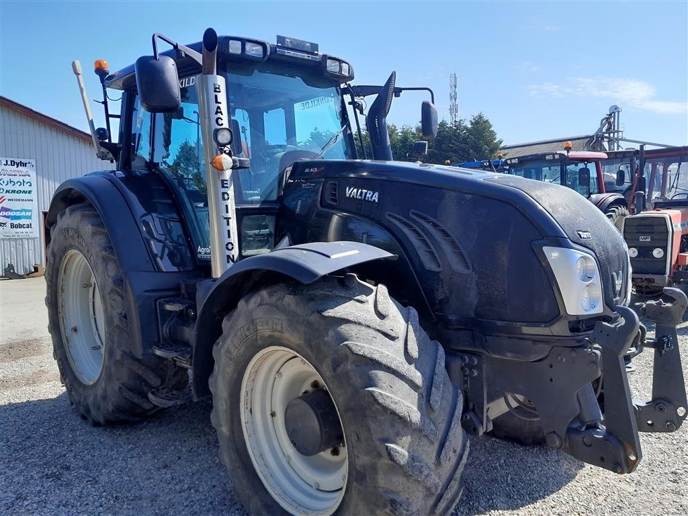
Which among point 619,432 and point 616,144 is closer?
point 619,432

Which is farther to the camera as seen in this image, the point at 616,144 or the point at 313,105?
the point at 616,144

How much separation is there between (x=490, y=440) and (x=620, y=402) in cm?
145

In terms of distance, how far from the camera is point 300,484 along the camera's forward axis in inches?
107

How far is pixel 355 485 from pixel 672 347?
5.19 feet

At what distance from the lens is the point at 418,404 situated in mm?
2168

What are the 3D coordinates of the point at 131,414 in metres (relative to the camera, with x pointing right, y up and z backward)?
(-1.45, -1.06, -3.86)

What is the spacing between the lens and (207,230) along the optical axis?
12.1ft

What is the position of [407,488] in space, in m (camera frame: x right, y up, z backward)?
(0.24, -0.86, -2.10)

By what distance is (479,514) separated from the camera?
278 cm

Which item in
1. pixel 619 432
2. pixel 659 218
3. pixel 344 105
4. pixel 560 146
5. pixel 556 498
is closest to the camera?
pixel 619 432

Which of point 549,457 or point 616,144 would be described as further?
point 616,144

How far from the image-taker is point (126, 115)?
176 inches

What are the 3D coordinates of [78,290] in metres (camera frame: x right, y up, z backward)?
(-2.14, -0.26, -4.57)

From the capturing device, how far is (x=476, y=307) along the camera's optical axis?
2.65 meters

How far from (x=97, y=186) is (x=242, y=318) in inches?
75.6

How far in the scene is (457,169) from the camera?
309 centimetres

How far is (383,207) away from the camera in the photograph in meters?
2.96

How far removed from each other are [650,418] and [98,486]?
2.88 meters

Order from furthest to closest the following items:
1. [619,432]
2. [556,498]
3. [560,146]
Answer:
[560,146], [556,498], [619,432]

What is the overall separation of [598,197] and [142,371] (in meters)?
8.84

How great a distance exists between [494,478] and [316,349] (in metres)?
1.51

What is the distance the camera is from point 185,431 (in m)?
3.90
